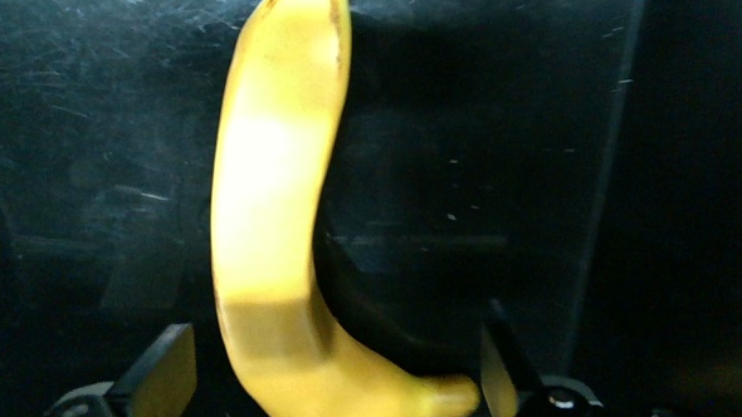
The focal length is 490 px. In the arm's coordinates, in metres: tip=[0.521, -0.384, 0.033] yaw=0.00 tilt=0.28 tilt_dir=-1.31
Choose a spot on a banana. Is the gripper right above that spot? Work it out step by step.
Banana: pixel (326, 388)
Spot straight below the gripper: (338, 264)
Error right in the image ≈ -0.006 m
Error up in the image ≈ -0.029 m
Image right, in the arm's axes = (cos(yaw), sin(yaw)) = (cos(0.00), sin(0.00)) = (1.000, 0.000)
Image up, in the arm's axes = (-sin(yaw), cos(yaw)) = (0.000, 1.000)
Move = error right × image right + error up × image up = -0.006 × (1.000, 0.000) + (-0.029) × (0.000, 1.000) = (-0.006, -0.029) m
Goal = tip + move = (0.521, -0.384) + (-0.006, -0.029) = (0.515, -0.413) m
Length of the move = √((-0.006)² + (-0.029)²) = 0.030 m
Lined up (within 0.02 m)? 0.030 ≥ 0.02, so no
